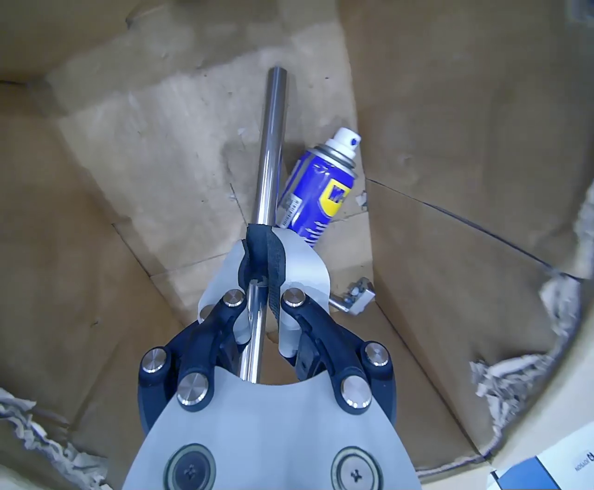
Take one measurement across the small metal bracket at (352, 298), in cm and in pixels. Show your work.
Actual size: about 2.5 cm
Edge pixels: (348, 290), (360, 312)
Apparent size = sqrt((360 - 348)^2 + (312 - 290)^2) = 25 px
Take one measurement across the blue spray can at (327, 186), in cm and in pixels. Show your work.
Actual size: about 4.2 cm
Edge pixels: (294, 166), (346, 197)
Apparent size = sqrt((346 - 294)^2 + (197 - 166)^2) = 61 px
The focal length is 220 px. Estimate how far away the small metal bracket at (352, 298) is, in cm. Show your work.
Depth = focal length * actual size / apparent size = 220 * 2.5 / 25 = 22.0 cm
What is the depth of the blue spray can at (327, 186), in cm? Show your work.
Depth = focal length * actual size / apparent size = 220 * 4.2 / 61 = 15.1 cm
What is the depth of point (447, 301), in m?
0.128
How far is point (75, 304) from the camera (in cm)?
14.1
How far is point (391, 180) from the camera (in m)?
0.153
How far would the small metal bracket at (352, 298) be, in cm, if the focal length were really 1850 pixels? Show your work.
Depth = focal length * actual size / apparent size = 1850 * 2.5 / 25 = 185.0 cm
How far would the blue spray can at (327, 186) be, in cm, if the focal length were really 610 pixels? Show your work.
Depth = focal length * actual size / apparent size = 610 * 4.2 / 61 = 42.0 cm
